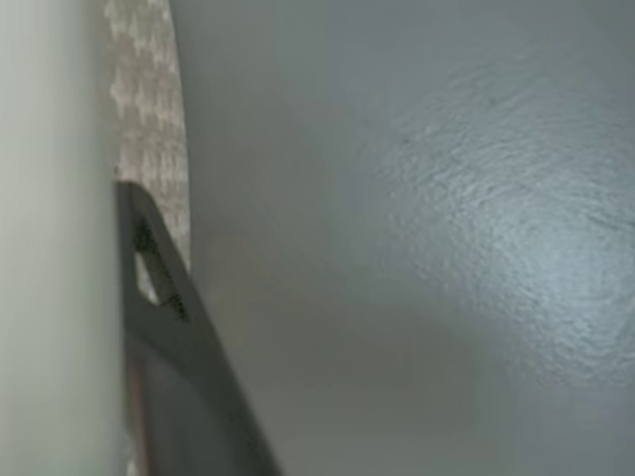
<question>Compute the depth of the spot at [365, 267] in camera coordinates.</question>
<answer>Estimated at 22.1cm.</answer>
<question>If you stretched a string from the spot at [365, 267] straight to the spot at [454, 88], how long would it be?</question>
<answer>Close to 5.1cm.</answer>
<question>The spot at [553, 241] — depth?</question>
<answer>Roughly 21.9cm.</answer>
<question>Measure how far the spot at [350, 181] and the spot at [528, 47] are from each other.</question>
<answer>Somewhere around 5.3cm.</answer>
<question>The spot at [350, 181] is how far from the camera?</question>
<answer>That's 21.8cm.</answer>
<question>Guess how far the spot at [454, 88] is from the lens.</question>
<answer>About 21.4cm from the camera.</answer>
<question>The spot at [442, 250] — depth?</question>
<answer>Around 22.1cm.</answer>
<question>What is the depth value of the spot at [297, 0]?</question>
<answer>It's roughly 21.1cm from the lens.</answer>
